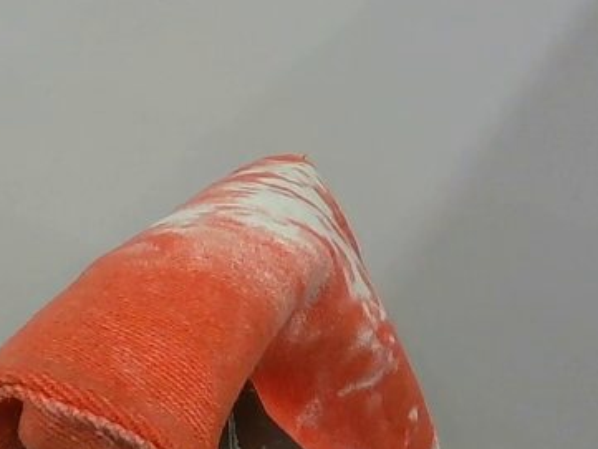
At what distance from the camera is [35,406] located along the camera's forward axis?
8.1 cm

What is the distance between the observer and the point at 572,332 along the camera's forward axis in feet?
2.116

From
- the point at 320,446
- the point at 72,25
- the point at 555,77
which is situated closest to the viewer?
the point at 320,446

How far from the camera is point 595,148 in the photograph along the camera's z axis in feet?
1.895

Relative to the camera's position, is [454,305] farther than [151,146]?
Yes

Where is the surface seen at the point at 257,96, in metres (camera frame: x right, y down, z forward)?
(-0.032, -0.095, 0.496)

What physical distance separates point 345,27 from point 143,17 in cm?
14.6

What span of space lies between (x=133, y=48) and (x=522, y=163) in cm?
32.8

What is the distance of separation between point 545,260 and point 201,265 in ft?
1.798

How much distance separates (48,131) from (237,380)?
1.363 ft

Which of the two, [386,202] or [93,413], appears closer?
[93,413]

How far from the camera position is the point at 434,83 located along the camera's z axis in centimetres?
52.5

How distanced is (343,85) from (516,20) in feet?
0.445

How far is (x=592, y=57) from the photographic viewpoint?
21.51 inches

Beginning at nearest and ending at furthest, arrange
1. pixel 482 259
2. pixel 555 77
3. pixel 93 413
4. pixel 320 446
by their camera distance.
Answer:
pixel 93 413, pixel 320 446, pixel 555 77, pixel 482 259

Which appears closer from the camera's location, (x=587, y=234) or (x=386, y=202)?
(x=386, y=202)

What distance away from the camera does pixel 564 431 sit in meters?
0.692

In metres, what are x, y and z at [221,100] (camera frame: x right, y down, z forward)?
(-0.059, -0.092, 0.490)

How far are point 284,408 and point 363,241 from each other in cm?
41.0

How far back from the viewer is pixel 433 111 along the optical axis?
1.753ft

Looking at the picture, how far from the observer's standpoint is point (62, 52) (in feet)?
1.481

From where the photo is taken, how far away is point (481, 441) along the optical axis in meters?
0.674

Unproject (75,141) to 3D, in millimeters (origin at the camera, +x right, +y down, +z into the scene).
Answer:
(-168, -62, 475)
